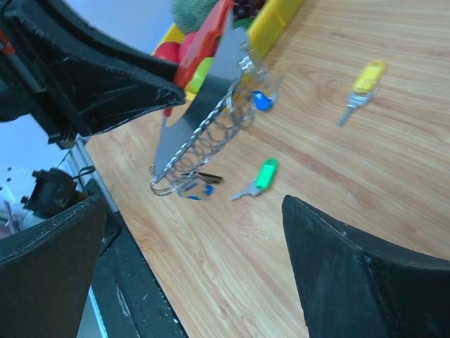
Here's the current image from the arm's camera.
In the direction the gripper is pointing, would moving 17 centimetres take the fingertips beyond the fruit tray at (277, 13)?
no
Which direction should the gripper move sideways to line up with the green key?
right
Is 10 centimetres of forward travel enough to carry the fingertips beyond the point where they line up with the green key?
no
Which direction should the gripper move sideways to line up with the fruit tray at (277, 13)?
right
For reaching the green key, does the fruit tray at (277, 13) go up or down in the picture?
down
